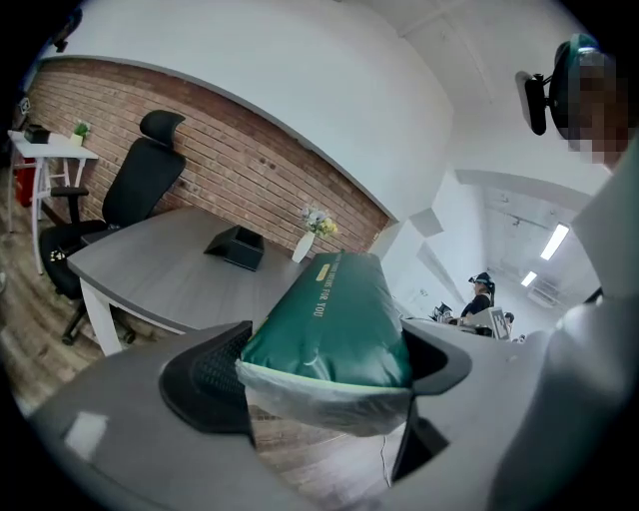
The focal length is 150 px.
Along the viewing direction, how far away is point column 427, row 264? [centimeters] Approx. 180.9 centimeters.
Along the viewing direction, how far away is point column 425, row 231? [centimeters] Approx. 125.3 centimeters.
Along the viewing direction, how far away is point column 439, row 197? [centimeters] Approx. 99.9 centimeters.
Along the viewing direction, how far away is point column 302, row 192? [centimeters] Approx. 96.5 centimeters.
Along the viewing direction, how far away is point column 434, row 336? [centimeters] Approx. 6.4 centimeters.
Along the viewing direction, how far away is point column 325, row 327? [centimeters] Approx. 8.2 centimeters.
